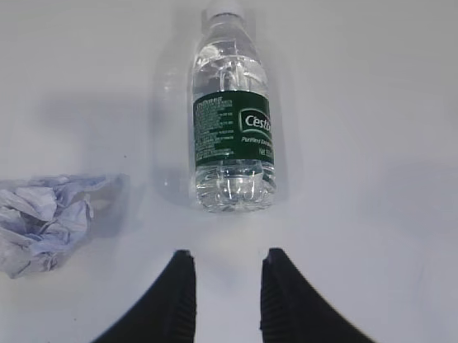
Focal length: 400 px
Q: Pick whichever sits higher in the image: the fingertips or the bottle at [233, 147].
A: The bottle at [233, 147].
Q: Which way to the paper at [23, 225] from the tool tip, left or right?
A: Left.
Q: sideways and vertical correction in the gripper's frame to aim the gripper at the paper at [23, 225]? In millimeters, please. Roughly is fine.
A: 137 mm to the left / 73 mm down.
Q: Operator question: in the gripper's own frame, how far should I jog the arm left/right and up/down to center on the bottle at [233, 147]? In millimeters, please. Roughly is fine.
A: 8 mm to the right / 26 mm down.
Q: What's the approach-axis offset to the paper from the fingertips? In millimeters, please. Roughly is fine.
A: Approximately 144 mm.
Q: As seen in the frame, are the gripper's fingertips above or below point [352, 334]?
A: Above.
